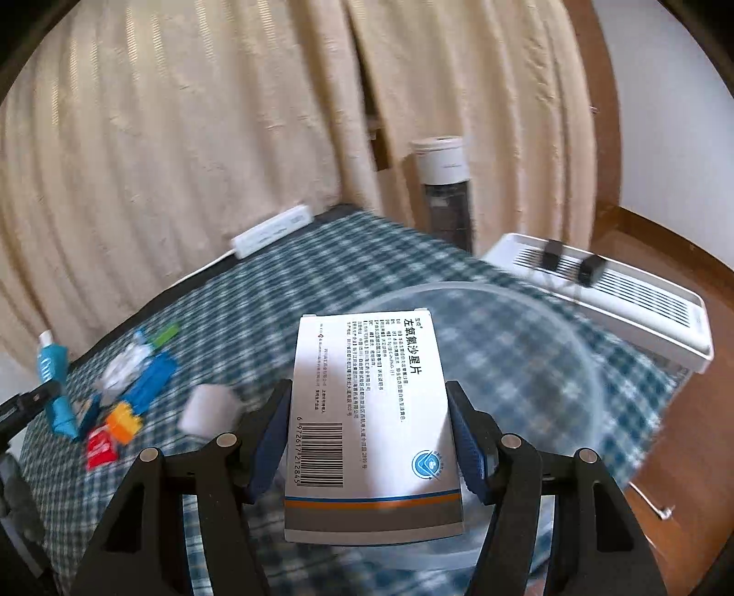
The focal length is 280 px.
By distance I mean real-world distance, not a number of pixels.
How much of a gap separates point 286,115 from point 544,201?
2.865 ft

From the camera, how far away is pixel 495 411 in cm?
17.6

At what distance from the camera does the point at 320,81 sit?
44.8 centimetres

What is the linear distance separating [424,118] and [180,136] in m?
0.561

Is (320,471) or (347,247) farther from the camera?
(347,247)

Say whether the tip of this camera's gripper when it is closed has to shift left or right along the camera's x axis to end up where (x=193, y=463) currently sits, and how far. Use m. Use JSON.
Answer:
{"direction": "left", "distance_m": 0.052}

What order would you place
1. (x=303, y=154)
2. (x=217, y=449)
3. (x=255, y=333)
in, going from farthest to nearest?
1. (x=303, y=154)
2. (x=255, y=333)
3. (x=217, y=449)

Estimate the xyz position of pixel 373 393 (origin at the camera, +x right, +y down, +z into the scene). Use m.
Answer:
(0.002, 0.032, 0.106)

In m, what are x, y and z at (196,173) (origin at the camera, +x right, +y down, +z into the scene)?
(-0.353, -0.282, 0.453)

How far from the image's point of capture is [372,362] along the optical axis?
0.115 meters

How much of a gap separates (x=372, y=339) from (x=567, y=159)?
1.159 meters

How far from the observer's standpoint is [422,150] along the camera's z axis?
52.9cm

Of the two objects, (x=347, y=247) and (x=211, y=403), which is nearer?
(x=211, y=403)

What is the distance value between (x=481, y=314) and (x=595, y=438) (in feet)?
0.526

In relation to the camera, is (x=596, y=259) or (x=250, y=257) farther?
(x=250, y=257)

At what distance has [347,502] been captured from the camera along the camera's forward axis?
7.8 cm

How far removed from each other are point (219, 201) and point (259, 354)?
16.00 inches

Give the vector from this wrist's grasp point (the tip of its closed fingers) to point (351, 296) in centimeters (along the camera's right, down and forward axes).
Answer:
(-2.0, -5.3, 20.3)

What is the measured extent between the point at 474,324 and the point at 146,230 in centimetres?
63.2

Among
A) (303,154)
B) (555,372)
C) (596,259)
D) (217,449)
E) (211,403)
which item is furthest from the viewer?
(303,154)

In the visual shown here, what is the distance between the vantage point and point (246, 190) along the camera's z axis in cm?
52.6

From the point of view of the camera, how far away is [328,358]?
0.117m

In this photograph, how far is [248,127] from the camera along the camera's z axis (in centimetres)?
44.9

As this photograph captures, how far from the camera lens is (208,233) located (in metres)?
0.534

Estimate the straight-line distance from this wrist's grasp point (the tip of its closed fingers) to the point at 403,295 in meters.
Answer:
0.139

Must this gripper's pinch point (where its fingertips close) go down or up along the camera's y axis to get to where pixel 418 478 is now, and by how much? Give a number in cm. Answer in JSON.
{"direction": "down", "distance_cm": 2.0}

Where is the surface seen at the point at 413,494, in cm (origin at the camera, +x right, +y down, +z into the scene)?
(1.5, 6.1, 7.9)
